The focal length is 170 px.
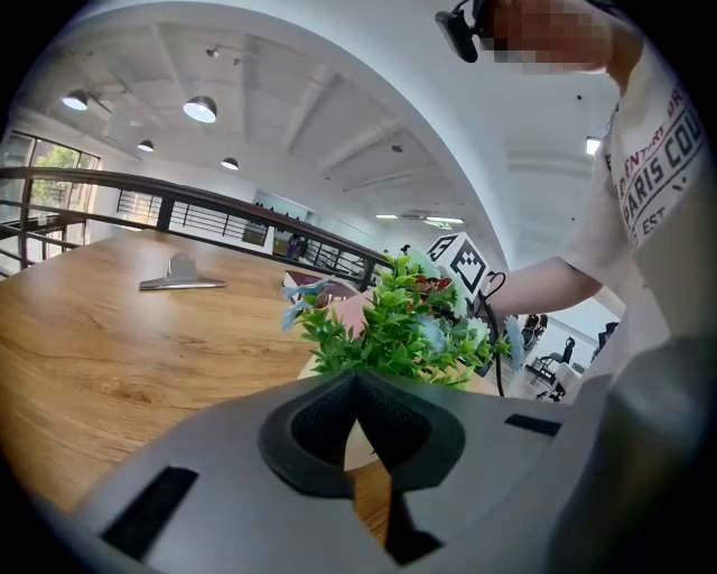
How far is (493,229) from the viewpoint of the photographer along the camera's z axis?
2.075 meters

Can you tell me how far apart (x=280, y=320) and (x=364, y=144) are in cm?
408.4

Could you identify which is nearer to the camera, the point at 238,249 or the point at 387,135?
the point at 238,249

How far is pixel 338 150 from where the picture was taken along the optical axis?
136.02 inches

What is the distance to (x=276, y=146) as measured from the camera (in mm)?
3767

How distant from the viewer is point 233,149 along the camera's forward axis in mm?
3252

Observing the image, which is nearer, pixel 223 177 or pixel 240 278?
pixel 240 278

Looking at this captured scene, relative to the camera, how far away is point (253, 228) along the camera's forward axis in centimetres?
460.5

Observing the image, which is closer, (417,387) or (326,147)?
(417,387)

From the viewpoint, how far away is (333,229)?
5.988 m

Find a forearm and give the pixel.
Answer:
(549,280)

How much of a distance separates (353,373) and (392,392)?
0.100ft

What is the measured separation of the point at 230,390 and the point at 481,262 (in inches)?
12.78

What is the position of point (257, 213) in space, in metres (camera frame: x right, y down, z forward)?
(-0.467, -0.356, 0.703)

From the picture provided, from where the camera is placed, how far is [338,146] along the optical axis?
329.4 cm

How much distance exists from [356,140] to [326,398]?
428.3 centimetres

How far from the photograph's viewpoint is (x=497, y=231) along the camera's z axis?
7.179ft

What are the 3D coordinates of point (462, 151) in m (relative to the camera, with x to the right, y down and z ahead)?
(1.042, -1.326, 1.214)
